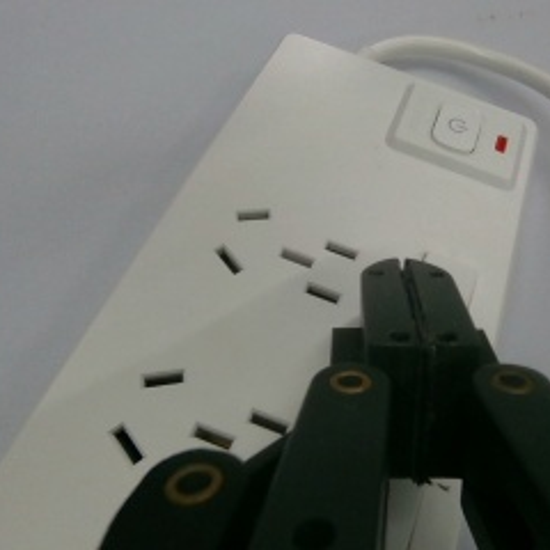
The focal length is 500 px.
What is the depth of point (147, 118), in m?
0.162
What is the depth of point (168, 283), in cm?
11.1
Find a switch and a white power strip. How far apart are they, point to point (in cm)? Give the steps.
Switch: pixel (457, 127), depth ≈ 14.4 cm
White power strip: pixel (363, 168), depth ≈ 13.4 cm
Difference in the image plane ≈ 3.1 cm
Depth difference = 14.4 - 13.4 = 1.0 cm
Total distance = √(difference in the image plane² + depth difference²) = √(3.1² + 1.0²) = 3.3 cm
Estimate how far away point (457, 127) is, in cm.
14.4
